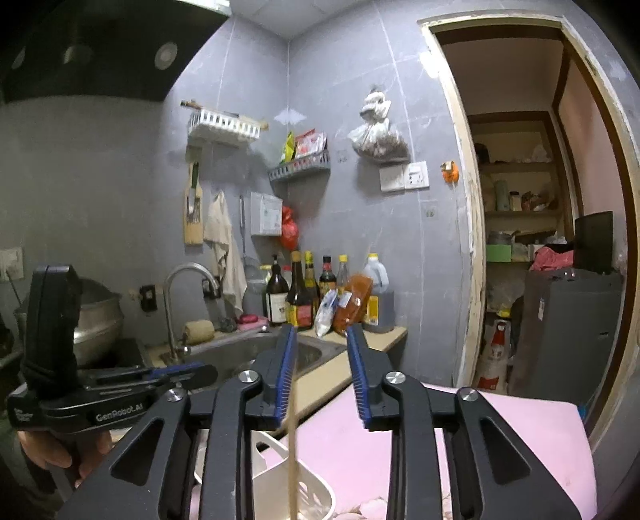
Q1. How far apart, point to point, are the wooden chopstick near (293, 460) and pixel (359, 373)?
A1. The 3D distance between the wooden chopstick near (293, 460) and pixel (359, 373) comes to 121 mm.

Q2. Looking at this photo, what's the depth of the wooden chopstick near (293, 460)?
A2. From where the picture was taken, the wooden chopstick near (293, 460) is about 139 mm away.

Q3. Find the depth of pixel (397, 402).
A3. The estimated depth of pixel (397, 402) from the camera is 69 mm.

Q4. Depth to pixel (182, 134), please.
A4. In this image, the depth of pixel (182, 134) is roughly 653 mm.

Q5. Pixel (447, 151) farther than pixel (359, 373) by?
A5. The distance from the camera to pixel (447, 151) exceeds that to pixel (359, 373) by 535 mm.

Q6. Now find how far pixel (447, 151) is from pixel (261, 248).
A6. The real-world distance between pixel (261, 248) and pixel (447, 151) is approximately 754 mm.

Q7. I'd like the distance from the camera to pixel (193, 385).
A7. The range from the camera to pixel (193, 385) is 150 mm.

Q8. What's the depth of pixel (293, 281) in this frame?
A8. The distance from the camera to pixel (293, 281) is 802 mm.

